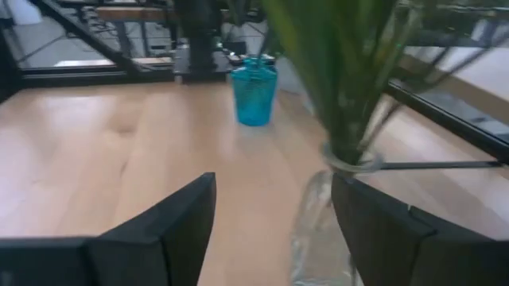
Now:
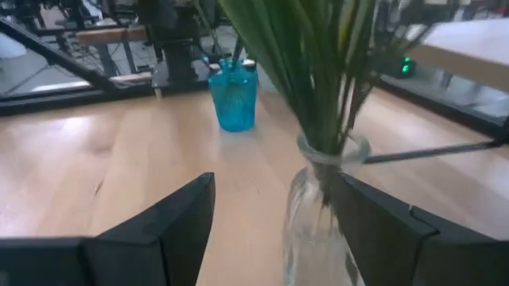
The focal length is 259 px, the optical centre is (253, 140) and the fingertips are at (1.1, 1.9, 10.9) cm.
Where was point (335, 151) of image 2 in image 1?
[354, 160]
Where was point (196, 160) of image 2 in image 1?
[213, 150]
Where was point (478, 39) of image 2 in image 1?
[498, 72]
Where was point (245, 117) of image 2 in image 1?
[262, 113]
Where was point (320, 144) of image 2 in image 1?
[342, 153]
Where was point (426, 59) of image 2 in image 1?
[449, 87]
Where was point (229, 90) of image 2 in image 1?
[250, 85]
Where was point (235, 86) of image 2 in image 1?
[256, 83]
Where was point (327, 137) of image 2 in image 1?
[349, 147]
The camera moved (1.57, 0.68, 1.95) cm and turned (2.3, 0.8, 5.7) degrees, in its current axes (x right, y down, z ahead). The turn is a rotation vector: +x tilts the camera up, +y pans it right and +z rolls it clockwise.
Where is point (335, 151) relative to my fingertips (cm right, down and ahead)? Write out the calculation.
Match in image 1: (354, 160)
Lens distortion: small
With the camera's turn undone = (354, 160) rotated by (-2.3, -0.8, -5.7) degrees = (352, 160)
Parallax in x = 352 - 335 = 17 px
Pixels from centre = 352 - 253 = 99 px
Depth = (focal length · move right - pixels from centre · move ahead) / parallax = (259 · 1.57 - 99 · 1.95) / 17 = (406.63 - 193.05) / 17 = 213.58 / 17 = 12.6 cm
Right of the camera = (x - centre x) · depth / focal length = (335 - 253) · 12.6 / 259 = 4.0 cm
Down from the camera = (y - centre y) · depth / focal length = (151 - 140) · 12.6 / 259 = 0.5 cm
Offset = (right, down, depth) - fingertips = (4.0, 0.5, 12.6) - (1.1, 1.9, 10.9) = (2.9, -1.4, 1.7) cm
If I closed now, would that point be between the fingertips? no
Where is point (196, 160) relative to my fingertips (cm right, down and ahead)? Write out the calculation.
Match in image 1: (213, 150)
Lens distortion: small
With the camera's turn undone = (213, 150) rotated by (-2.3, -0.8, -5.7) degrees = (211, 165)
Parallax in x = 211 - 196 = 15 px
Pixels from centre = 211 - 253 = -42 px
Depth = (focal length · move right - pixels from centre · move ahead) / parallax = (259 · 1.57 - (-42) · 1.95) / 15 = (406.63 - (-81.9)) / 15 = 488.53 / 15 = 32.6 cm
Right of the camera = (x - centre x) · depth / focal length = (196 - 253) · 32.6 / 259 = -7.2 cm
Down from the camera = (y - centre y) · depth / focal length = (160 - 140) · 32.6 / 259 = 2.5 cm
Offset = (right, down, depth) - fingertips = (-7.2, 2.5, 32.6) - (1.1, 1.9, 10.9) = (-8.3, 0.6, 21.7) cm
If I closed now, would that point be between the fingertips? no
